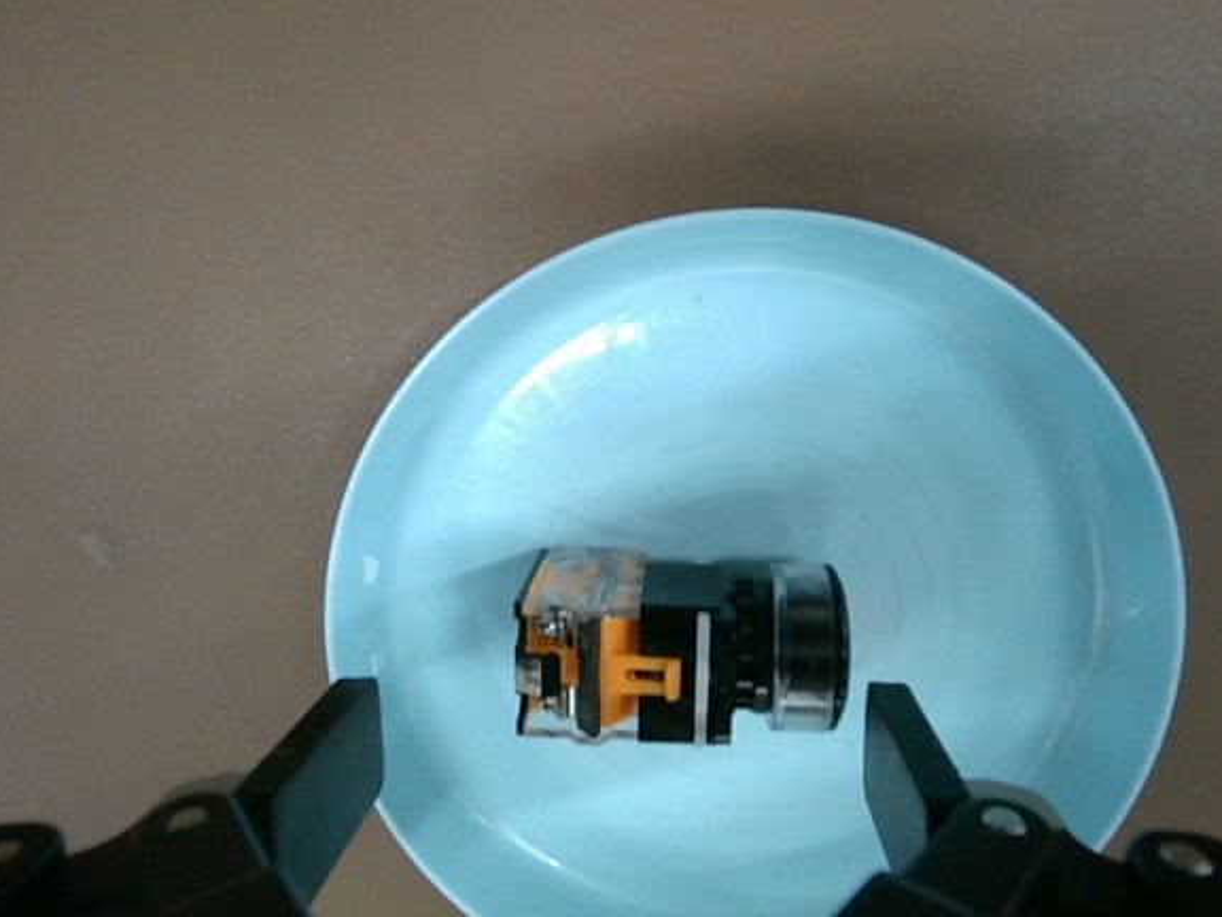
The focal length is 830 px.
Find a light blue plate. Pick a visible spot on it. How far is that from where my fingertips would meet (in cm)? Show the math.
Where the fingertips would meet: pixel (623, 727), depth ≈ 16.4 cm
Light blue plate: pixel (741, 381), depth ≈ 17.8 cm
Forward = object depth − fingertip depth = 17.8 − 16.4 = 1.4 cm
Right of the fingertips ≈ 2.5 cm
Down from the fingertips ≈ -7.0 cm
Total distance = √(forward² + right² + down²) = √(1.4² + 2.5² + (-7.0)²) = 7.6 cm
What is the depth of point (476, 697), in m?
0.191
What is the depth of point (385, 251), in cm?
18.1
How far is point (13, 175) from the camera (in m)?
0.180
